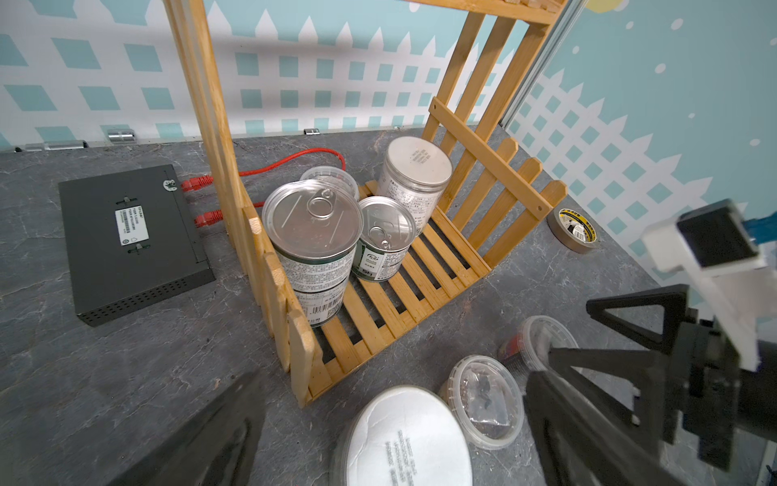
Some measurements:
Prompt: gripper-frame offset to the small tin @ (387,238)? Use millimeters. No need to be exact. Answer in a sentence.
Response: The gripper should go 5 millimetres to the left, 48 millimetres down and 200 millimetres forward.

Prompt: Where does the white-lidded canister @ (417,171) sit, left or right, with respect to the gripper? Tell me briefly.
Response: That's right.

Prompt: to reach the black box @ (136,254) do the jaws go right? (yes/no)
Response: No

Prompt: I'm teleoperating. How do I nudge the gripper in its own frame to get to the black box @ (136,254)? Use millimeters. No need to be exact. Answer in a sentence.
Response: It's 251 millimetres to the left, 47 millimetres down and 166 millimetres forward.

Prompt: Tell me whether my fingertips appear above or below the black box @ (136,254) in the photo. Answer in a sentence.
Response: In the photo, the fingertips are below the black box @ (136,254).

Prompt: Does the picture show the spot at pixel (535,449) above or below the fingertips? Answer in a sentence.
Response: The spot at pixel (535,449) appears below the fingertips in the picture.

